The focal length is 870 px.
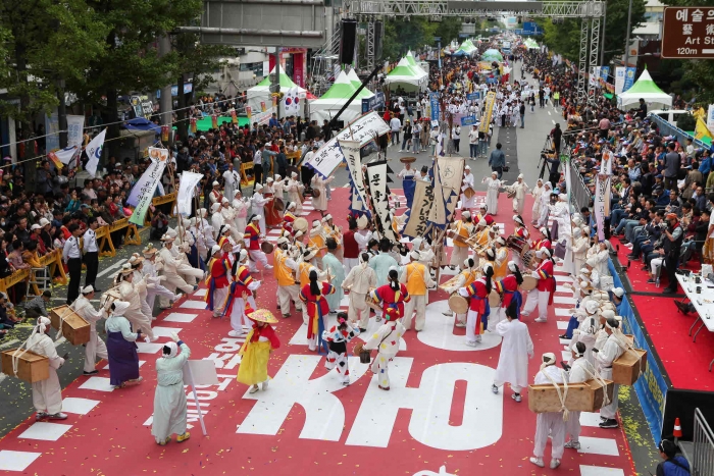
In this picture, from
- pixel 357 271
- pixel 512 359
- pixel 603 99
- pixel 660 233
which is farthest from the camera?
pixel 603 99

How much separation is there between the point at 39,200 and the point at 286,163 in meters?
10.5

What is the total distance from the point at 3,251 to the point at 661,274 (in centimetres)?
1271

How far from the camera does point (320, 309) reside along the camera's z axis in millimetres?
14172

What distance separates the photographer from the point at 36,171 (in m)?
21.6

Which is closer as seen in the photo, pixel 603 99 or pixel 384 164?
pixel 384 164

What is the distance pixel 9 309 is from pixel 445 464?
870cm

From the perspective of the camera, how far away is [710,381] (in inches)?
488

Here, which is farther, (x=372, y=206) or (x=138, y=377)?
(x=372, y=206)

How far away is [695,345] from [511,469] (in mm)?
4867

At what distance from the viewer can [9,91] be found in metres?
19.5

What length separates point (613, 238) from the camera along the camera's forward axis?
21.4 metres

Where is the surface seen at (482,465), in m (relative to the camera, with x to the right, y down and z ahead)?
(1.57, 2.83, 10.79)

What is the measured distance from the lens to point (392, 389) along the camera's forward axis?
1301 centimetres

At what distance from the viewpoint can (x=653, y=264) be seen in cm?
1756

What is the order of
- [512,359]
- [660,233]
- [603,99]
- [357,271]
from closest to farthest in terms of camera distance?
[512,359] < [357,271] < [660,233] < [603,99]

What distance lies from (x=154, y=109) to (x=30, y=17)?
60.2ft

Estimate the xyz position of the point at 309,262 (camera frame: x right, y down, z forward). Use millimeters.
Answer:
(-888, 458, 16219)

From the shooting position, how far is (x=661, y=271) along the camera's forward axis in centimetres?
1747

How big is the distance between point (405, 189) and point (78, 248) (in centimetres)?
862

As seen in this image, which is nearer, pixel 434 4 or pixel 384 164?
pixel 384 164

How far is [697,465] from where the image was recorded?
32.8 ft

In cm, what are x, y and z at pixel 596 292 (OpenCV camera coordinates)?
(382, 86, 1384)
